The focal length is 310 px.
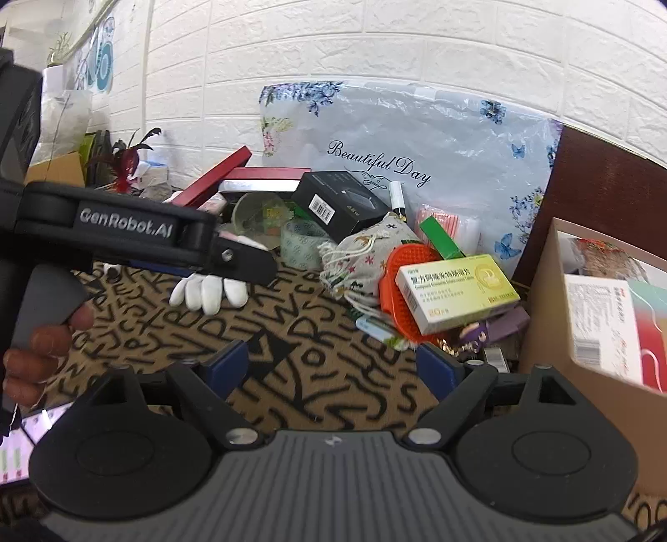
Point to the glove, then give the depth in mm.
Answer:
(209, 292), 321 mm

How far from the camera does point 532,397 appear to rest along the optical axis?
6.7 cm

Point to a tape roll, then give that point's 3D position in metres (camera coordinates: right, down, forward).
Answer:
[302,244], at (-0.045, -0.047, 0.390)

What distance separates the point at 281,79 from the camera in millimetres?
456

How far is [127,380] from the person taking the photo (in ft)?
0.235

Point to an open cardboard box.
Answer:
(546,317)

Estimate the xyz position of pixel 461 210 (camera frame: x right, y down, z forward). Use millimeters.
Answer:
(153, -89, 358)

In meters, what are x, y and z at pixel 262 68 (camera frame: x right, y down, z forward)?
(-0.142, -0.396, 0.464)

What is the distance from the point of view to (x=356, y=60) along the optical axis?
0.378 m

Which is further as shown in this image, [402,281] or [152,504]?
[402,281]

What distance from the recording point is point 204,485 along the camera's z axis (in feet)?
0.136

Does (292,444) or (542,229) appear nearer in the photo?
(292,444)

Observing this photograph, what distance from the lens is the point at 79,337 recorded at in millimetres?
251

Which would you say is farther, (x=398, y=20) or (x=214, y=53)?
(x=214, y=53)

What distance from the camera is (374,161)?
39.1cm

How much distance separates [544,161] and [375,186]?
225 millimetres

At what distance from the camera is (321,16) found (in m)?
0.367

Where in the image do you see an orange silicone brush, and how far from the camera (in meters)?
(396, 294), 0.291 meters

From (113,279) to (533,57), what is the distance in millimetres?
635

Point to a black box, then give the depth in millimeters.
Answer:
(338,204), 349 millimeters

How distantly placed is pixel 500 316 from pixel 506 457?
0.263 m

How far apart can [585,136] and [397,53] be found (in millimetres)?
275

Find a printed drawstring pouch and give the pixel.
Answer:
(367, 254)
